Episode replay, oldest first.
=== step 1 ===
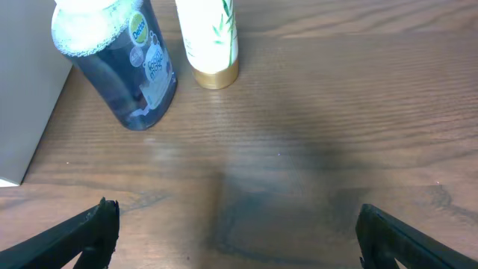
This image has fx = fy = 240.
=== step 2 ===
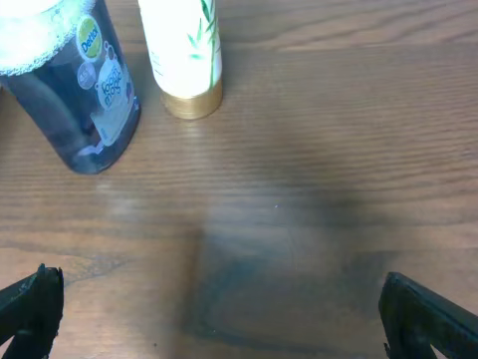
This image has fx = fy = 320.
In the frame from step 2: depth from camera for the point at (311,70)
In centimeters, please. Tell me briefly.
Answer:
Estimated at 26.7cm.
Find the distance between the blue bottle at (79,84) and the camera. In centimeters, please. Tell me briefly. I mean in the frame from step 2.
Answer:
Somewhere near 16.7cm.
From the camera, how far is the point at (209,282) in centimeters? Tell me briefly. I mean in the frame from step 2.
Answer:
That's 18.2cm.
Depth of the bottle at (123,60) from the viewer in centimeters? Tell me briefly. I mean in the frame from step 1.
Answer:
Approximately 16.6cm.
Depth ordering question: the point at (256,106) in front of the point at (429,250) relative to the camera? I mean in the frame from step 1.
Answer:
no
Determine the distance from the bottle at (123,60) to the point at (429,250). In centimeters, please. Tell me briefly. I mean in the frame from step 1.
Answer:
18.3cm or so.
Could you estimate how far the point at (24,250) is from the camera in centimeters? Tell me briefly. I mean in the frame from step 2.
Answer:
About 19.0cm.
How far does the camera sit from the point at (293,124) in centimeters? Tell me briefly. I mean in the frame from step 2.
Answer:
23.9cm from the camera.
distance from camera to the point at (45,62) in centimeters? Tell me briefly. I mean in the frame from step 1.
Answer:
It's roughly 23.5cm from the lens.
